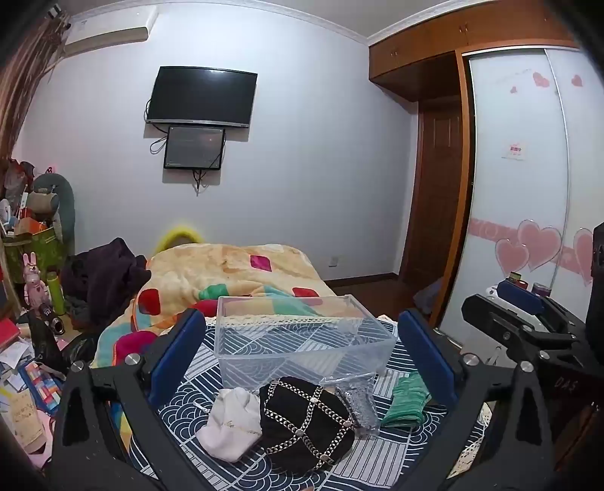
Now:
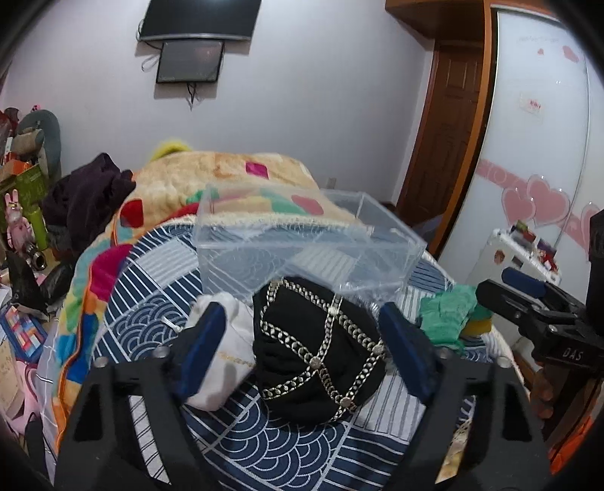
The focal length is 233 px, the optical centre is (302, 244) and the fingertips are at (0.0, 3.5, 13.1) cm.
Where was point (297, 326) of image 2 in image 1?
[287, 411]
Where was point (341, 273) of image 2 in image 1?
[329, 366]
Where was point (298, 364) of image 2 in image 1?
[288, 433]
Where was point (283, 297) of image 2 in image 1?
[279, 392]
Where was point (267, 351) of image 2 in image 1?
[268, 426]
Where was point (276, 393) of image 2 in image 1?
[275, 450]
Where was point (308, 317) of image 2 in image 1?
[296, 405]
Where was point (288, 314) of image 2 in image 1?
[282, 403]
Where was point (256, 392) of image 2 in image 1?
[263, 452]
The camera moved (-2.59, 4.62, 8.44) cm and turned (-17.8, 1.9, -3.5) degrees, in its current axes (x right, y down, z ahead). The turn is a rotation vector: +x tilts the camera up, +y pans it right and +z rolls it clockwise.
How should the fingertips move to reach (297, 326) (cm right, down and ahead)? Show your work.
In image 1: (287, 411)
Lens distortion: too large to triangulate
Depth ≈ 14.0 cm
Right of the camera ≈ -0.3 cm
Down from the camera ≈ 5.1 cm
Offset = (right, down, depth) - fingertips = (-0.3, 5.1, 14.0) - (0.0, 3.5, 13.1) = (-0.3, 1.6, 0.9) cm
Is that point where the fingertips would close? no
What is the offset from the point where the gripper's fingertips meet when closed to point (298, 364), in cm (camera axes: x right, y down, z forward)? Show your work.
In image 1: (288, 433)
Lens distortion: too large to triangulate
Depth ≈ 12.2 cm
Right of the camera ≈ -0.2 cm
Down from the camera ≈ 6.9 cm
Offset = (right, down, depth) - fingertips = (-0.2, 6.9, 12.2) - (0.0, 3.5, 13.1) = (-0.2, 3.4, -0.9) cm
Is that point where the fingertips would close? no
